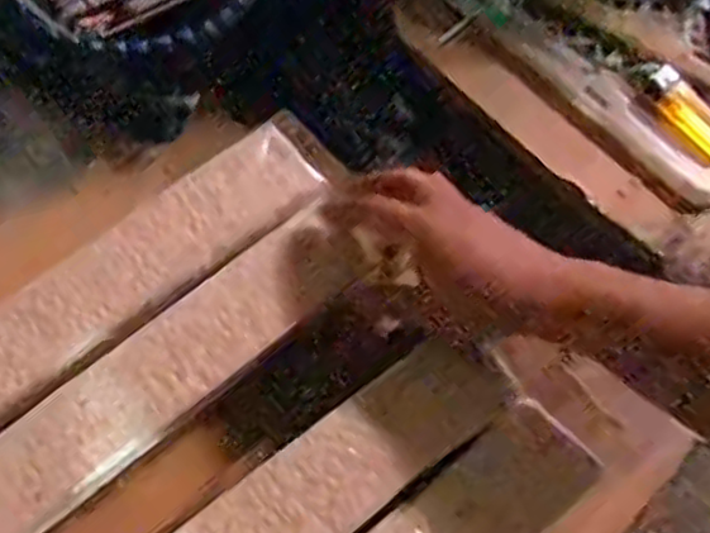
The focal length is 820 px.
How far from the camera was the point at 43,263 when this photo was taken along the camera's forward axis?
0.637 m

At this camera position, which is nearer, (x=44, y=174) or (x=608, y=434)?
(x=608, y=434)

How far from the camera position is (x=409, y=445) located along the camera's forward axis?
52.2 centimetres

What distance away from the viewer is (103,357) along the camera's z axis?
0.522 m

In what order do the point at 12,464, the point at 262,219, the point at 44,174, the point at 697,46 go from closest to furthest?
the point at 12,464, the point at 262,219, the point at 44,174, the point at 697,46

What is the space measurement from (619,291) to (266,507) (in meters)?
0.241

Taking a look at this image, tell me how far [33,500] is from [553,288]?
0.345 meters

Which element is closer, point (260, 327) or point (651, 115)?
point (260, 327)

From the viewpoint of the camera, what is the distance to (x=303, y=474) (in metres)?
0.508

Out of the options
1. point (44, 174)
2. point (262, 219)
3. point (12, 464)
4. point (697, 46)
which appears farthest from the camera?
point (697, 46)

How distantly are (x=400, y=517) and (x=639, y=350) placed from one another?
169 mm

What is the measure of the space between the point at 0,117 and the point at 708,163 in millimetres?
541

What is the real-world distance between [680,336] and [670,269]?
15.2cm

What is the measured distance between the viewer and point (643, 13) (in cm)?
70.4

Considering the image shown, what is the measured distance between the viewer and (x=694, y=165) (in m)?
0.661

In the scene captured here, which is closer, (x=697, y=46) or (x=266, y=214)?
(x=266, y=214)

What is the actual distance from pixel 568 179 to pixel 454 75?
117 mm

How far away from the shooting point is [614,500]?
0.510 metres

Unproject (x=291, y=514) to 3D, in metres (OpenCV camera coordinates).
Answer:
(-0.039, 0.153, 0.498)

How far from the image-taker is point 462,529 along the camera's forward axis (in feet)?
1.685

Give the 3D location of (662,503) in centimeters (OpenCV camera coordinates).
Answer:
(17.4, 13.7, 49.9)

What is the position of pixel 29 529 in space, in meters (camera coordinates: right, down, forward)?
(-0.203, 0.165, 0.482)

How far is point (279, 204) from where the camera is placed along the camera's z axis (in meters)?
0.582
